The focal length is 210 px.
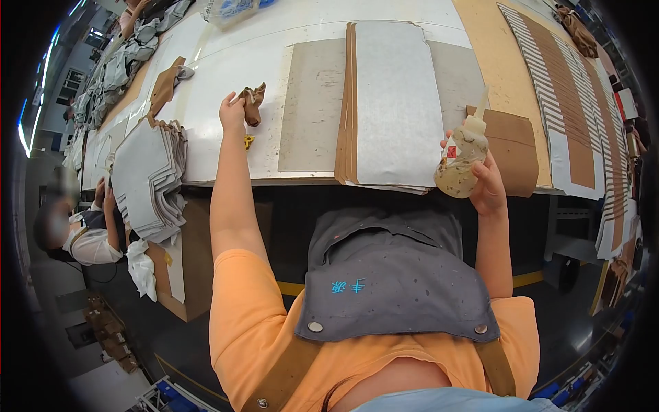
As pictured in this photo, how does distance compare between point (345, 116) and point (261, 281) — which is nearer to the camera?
point (261, 281)

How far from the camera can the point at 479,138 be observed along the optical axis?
218 millimetres

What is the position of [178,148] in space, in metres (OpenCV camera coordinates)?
(-0.423, -0.137, 0.448)

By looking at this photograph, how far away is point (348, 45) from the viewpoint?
40.9 cm

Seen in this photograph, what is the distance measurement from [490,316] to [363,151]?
34.4 cm

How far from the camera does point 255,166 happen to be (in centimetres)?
45.7

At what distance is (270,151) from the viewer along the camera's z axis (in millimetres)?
452

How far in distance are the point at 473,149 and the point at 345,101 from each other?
279 millimetres

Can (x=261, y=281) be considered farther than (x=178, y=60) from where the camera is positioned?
No

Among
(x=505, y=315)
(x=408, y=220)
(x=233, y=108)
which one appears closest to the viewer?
(x=505, y=315)

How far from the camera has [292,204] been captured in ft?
5.71

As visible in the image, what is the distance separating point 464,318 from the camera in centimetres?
17.4

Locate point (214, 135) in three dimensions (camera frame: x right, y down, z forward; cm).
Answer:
(-32.5, -17.3, 48.7)

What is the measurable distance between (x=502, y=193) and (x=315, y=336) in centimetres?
30.1

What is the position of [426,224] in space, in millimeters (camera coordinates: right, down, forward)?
(216, 58, 464)

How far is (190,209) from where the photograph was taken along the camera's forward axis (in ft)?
1.74

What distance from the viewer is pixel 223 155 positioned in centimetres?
34.6

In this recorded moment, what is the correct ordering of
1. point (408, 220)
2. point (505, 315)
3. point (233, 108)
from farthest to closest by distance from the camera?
point (408, 220)
point (233, 108)
point (505, 315)

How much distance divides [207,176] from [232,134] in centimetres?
20.1

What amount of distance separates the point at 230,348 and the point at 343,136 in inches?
15.23

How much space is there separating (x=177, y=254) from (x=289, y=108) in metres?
0.56

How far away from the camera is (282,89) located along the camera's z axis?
45.1cm

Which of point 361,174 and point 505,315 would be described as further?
point 361,174
